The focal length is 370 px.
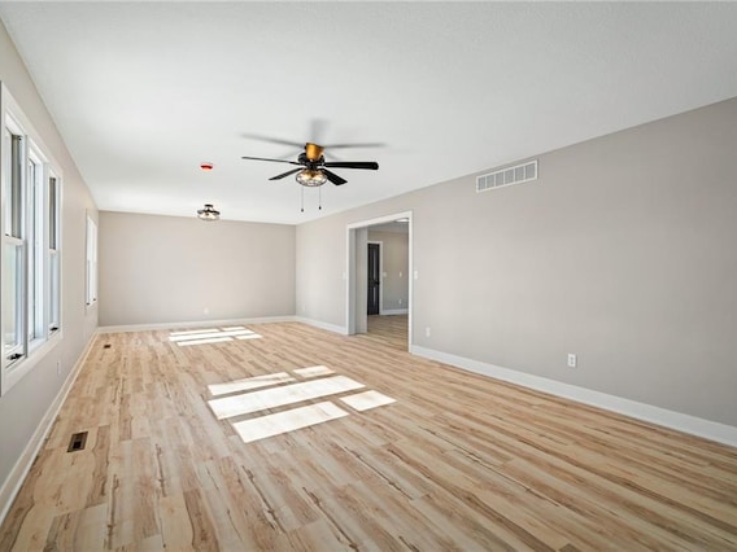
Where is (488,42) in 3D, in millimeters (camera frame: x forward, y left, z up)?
(2145, -697, 1359)

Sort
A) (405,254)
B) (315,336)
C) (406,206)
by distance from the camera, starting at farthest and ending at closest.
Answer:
(405,254) > (315,336) > (406,206)

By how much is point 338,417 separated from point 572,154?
344 cm

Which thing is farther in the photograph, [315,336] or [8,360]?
[315,336]

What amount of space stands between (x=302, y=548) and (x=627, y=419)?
9.77 feet

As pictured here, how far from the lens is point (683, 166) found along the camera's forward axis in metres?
3.01

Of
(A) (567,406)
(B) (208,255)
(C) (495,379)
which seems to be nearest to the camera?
(A) (567,406)

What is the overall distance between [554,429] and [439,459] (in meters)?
1.14

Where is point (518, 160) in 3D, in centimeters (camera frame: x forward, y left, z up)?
(425, -172, 133)

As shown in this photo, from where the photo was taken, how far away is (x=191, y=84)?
2.62 metres

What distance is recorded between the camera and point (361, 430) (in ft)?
9.61

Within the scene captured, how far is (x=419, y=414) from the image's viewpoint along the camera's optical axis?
10.8ft

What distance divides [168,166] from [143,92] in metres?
2.08

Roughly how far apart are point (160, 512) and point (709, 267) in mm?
4057

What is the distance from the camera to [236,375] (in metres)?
4.55

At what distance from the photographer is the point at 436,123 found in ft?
10.9

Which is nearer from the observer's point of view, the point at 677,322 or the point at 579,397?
the point at 677,322

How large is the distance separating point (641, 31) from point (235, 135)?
10.4 ft

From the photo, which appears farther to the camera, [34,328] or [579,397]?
[579,397]

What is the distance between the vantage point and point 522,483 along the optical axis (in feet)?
7.18

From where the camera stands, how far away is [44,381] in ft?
9.63

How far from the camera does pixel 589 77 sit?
8.24 ft

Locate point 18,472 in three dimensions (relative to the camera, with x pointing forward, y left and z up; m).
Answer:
(2.15, 2.03, -1.14)
